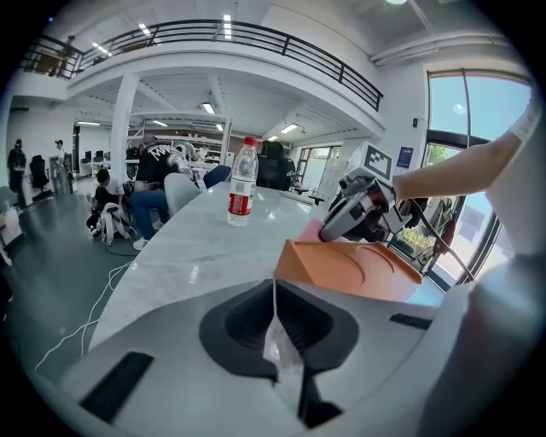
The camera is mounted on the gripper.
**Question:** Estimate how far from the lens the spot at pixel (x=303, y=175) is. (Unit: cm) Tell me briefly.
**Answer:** The depth of the spot at pixel (x=303, y=175) is 504.9 centimeters.

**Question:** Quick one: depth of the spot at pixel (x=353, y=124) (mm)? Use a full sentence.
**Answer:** In camera coordinates, the spot at pixel (x=353, y=124) has a depth of 2253 millimeters.

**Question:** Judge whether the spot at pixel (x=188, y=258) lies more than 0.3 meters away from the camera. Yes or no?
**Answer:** no

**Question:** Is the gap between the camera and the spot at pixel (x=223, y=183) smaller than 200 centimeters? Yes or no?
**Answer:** yes

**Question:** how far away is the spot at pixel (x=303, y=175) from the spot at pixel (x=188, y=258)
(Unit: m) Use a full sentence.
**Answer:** Measured in 3D, the distance from the spot at pixel (x=188, y=258) to the spot at pixel (x=303, y=175) is 5.358 meters.

